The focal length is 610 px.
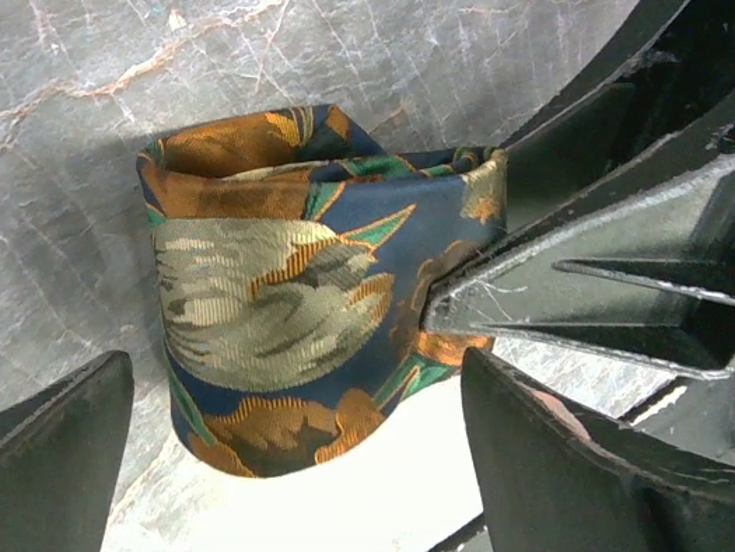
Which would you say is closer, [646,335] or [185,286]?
[185,286]

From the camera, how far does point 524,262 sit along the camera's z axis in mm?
147

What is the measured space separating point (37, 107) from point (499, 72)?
0.496 ft

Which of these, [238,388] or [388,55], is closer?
[238,388]

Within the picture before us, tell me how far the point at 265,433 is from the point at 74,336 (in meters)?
0.062

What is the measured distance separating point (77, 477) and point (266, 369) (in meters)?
0.042

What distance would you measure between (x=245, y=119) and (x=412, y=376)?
0.080 meters

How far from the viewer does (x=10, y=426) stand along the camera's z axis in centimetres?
8.8

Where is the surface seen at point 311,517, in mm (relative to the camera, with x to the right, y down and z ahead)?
(-20, 85, 211)

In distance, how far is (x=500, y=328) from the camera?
0.516ft

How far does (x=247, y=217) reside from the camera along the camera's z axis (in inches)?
4.64

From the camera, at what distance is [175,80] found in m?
0.154

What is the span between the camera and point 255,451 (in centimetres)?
13.1

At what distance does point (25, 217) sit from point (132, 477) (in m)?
0.080

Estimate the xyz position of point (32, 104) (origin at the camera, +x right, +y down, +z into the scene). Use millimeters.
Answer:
(-79, -41, 136)

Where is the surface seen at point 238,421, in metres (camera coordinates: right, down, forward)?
(-0.028, 0.032, 0.130)

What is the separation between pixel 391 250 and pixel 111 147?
77mm

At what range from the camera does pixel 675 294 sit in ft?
0.532

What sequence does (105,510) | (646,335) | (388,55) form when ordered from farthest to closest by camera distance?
(388,55) → (646,335) → (105,510)

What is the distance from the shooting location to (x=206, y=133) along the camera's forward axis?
0.152m

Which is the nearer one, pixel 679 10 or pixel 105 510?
pixel 105 510

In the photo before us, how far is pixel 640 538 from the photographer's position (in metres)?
0.073

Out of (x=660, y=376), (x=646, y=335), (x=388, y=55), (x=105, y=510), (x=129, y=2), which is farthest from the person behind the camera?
(x=660, y=376)
